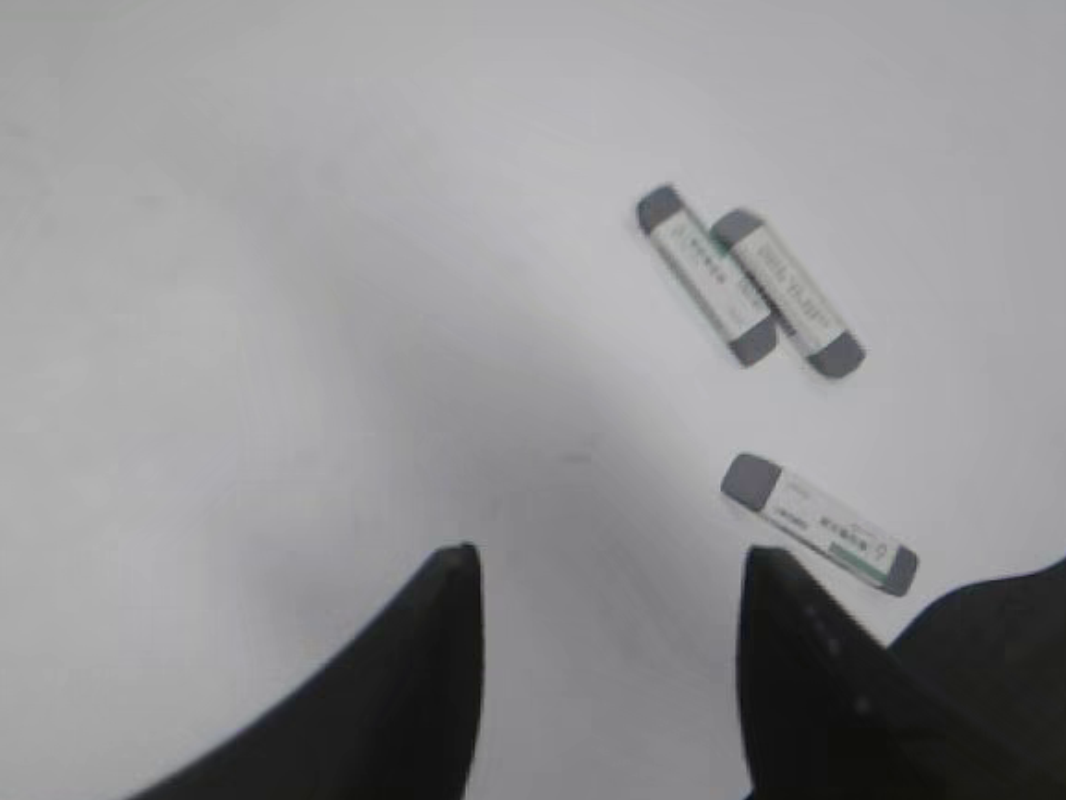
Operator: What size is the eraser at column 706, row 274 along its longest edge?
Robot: 6.5 centimetres or so.
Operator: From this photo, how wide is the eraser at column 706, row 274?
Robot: Around 1.8 centimetres across.
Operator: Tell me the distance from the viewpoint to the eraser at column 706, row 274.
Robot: Estimated at 29.5 centimetres.
